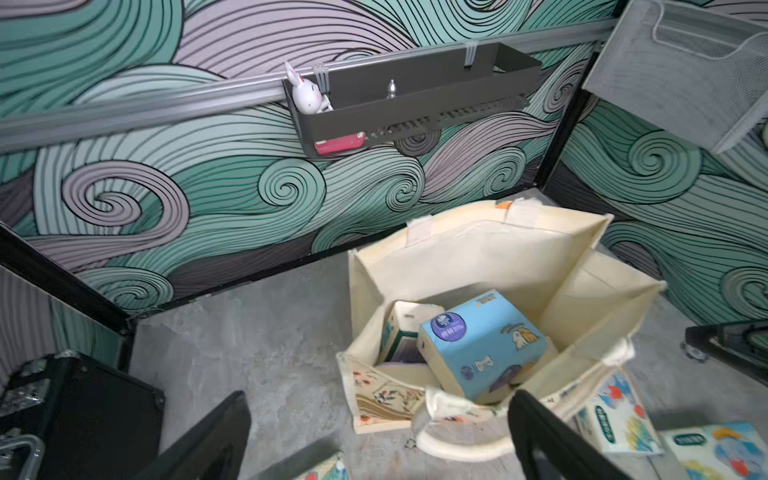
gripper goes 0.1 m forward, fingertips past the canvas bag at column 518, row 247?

no

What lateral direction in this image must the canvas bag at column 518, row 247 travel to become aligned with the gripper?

left

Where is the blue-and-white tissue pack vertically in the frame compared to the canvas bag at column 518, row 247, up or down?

down

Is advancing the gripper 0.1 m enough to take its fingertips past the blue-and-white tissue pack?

no

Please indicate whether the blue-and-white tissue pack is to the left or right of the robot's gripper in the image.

right

